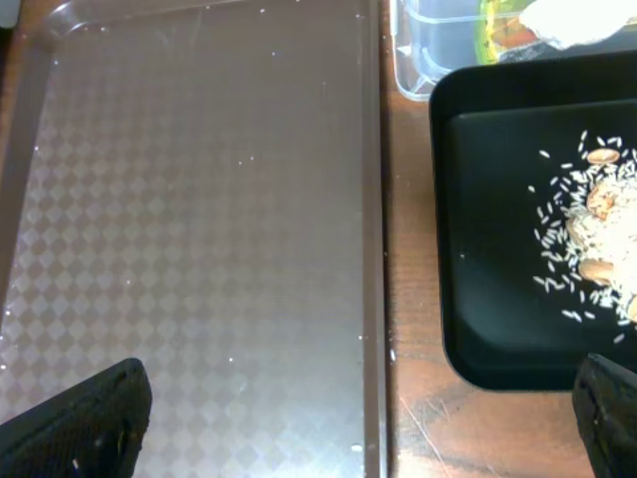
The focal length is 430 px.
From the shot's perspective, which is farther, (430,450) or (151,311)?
(151,311)

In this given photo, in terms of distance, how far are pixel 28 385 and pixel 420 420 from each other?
27.4 centimetres

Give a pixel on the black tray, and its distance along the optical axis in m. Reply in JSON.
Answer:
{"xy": [490, 267], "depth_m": 0.262}

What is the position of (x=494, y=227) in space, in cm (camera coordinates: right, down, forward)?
(11.2, -0.7, 26.6)

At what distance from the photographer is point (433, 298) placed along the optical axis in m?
0.27

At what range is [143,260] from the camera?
0.32 meters

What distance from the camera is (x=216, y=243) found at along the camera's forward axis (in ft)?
1.02

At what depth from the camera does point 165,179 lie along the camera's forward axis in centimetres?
33.3

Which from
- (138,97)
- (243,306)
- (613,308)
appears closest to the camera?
(613,308)

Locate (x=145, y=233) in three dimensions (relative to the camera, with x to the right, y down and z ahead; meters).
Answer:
(-0.126, -0.004, 0.326)

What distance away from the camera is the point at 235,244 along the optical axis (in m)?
0.31

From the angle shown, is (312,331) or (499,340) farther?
(312,331)

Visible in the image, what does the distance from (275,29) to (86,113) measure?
0.17 m

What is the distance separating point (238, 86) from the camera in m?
0.34

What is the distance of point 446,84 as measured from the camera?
0.854ft

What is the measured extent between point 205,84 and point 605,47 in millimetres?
280

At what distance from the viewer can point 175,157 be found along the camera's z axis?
1.100ft

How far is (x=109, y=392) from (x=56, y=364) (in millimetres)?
281
